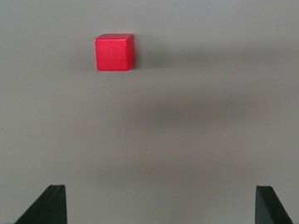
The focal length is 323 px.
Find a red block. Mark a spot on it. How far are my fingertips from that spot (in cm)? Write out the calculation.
Where the fingertips would meet: pixel (161, 193), depth ≈ 16.4 cm
Red block: pixel (115, 52), depth ≈ 46.3 cm
Ahead = object depth − fingertip depth = 46.3 − 16.4 = 29.9 cm
Right of the fingertips ≈ -8.5 cm
Down from the fingertips ≈ -9.0 cm
Distance = √(ahead² + right² + down²) = √(29.9² + (-8.5)² + (-9.0)²) = 32.4 cm
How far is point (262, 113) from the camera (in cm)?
53.3
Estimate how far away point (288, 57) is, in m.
0.508
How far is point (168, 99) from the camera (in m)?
0.532
